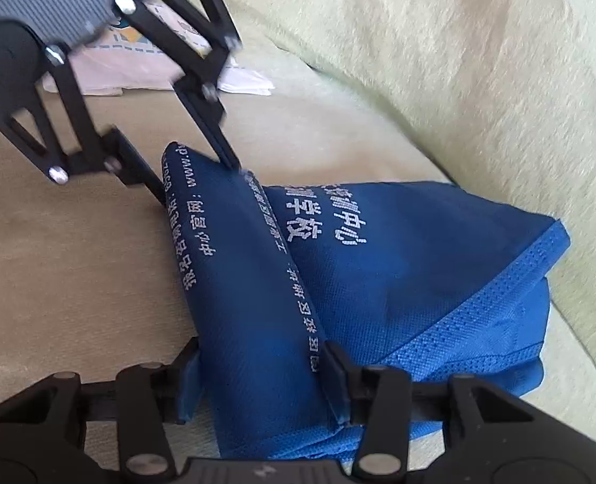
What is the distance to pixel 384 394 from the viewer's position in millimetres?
82

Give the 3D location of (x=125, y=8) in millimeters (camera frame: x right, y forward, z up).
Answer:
(-64, 122, 91)

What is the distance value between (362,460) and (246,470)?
0.062 feet

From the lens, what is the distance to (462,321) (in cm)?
14.8

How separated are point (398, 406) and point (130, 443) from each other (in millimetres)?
54

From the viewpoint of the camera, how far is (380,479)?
0.172 feet

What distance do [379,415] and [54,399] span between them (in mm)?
68

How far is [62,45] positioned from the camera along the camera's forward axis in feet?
0.387

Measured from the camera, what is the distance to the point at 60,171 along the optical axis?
0.488 ft

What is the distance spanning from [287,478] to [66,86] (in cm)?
15.2

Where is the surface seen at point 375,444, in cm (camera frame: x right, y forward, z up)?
(1.4, 6.2, -3.5)

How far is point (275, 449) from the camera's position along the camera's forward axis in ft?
0.339

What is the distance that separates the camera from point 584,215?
359 mm

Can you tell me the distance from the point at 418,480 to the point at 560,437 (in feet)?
0.096

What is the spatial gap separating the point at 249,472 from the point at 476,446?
39 millimetres

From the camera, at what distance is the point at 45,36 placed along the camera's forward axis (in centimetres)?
11.3

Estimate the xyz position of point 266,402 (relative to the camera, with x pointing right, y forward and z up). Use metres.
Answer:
(-0.009, 0.110, -0.048)

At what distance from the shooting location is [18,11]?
0.101 metres
